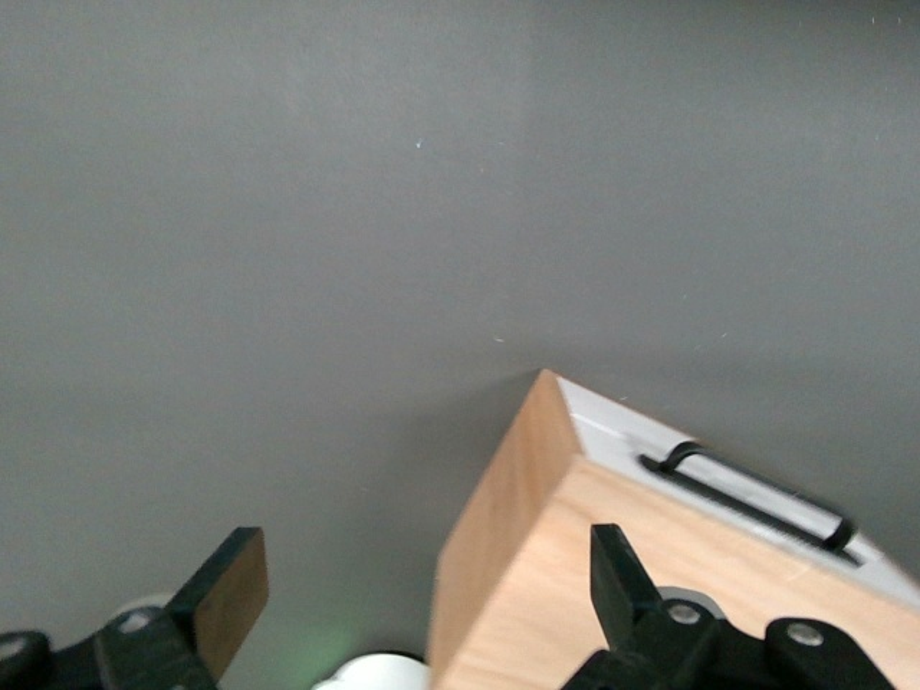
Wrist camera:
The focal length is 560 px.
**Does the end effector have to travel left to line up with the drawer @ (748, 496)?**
no

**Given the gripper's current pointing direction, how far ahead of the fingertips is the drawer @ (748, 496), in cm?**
27.4 cm

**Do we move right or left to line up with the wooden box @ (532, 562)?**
right

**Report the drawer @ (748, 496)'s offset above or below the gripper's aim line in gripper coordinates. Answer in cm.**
down by 7.9 cm

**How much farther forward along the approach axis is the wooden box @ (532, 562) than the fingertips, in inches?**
9.0 in

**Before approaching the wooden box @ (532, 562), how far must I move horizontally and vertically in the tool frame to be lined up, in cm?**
right by 5.9 cm, down by 11.1 cm

